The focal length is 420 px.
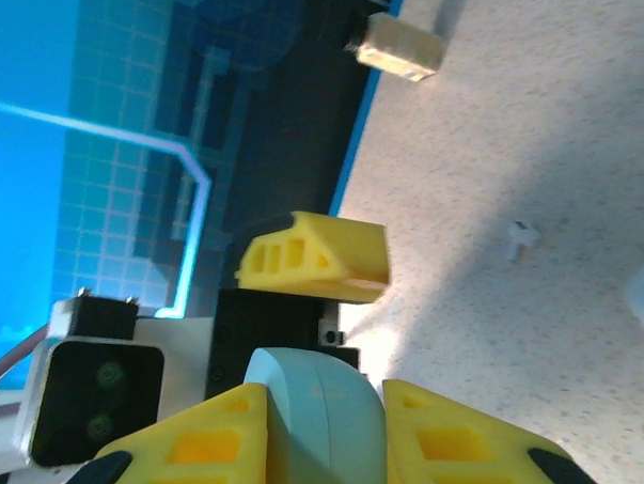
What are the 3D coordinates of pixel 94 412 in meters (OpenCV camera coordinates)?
(-0.078, 0.059, 0.141)

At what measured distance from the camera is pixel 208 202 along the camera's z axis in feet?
2.201

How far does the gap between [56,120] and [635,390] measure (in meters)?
0.690

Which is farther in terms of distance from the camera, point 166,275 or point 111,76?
point 166,275

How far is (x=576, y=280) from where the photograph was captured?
0.266 meters

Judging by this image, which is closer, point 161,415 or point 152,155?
point 161,415

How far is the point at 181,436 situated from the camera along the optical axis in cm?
7.0

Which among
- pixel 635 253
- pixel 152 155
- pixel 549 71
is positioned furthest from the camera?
pixel 152 155

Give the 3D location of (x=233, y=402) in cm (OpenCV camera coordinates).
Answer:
(-1.7, 3.1, 8.0)

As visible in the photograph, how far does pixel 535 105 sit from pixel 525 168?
0.050 metres

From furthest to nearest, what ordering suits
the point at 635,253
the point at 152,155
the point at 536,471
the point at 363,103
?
1. the point at 363,103
2. the point at 152,155
3. the point at 635,253
4. the point at 536,471

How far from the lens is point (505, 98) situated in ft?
1.174

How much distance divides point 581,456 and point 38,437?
27.4cm

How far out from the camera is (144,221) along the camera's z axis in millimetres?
654

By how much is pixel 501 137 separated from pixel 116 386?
337mm

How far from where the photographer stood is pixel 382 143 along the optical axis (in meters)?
0.562

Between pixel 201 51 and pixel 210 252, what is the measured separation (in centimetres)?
30.7

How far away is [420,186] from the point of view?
458 millimetres

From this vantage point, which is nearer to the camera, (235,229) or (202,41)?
(202,41)

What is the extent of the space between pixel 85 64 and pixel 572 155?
1.948 ft

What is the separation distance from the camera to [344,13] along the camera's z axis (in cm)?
63.5

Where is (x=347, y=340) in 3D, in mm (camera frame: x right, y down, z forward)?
(34, 131, 554)

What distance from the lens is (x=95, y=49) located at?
1.845 feet
